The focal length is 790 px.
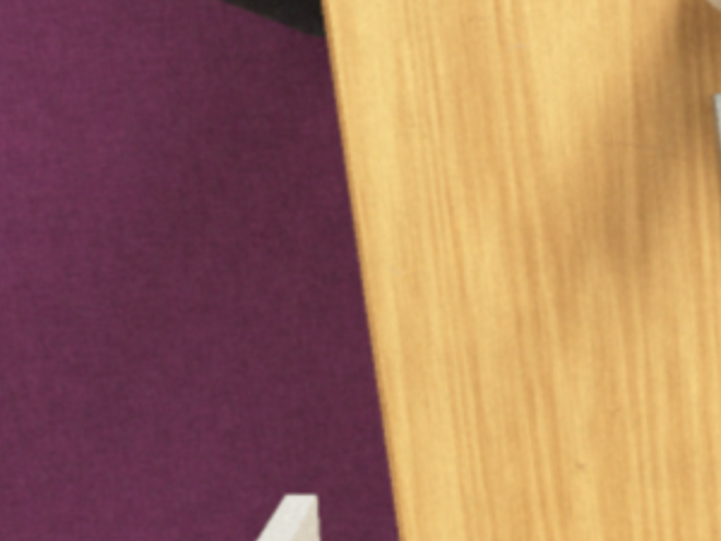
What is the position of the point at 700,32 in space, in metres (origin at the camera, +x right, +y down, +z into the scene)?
(0.087, -0.062, 0.190)

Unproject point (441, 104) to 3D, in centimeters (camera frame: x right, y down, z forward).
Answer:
(2.1, -4.3, 20.5)

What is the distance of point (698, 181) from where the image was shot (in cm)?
19.8

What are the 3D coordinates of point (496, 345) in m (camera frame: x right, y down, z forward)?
(0.037, 0.021, 0.216)

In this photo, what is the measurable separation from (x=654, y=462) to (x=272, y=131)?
86.8 cm

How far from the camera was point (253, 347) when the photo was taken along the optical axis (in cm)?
109.3

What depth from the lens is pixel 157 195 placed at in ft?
3.516

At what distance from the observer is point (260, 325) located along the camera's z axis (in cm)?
108.5

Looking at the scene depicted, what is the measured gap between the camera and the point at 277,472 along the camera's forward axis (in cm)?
112.4

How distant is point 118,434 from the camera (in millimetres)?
1148

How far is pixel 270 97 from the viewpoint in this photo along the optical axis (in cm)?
102.2

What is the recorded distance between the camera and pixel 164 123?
1.051m

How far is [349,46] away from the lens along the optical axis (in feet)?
0.678
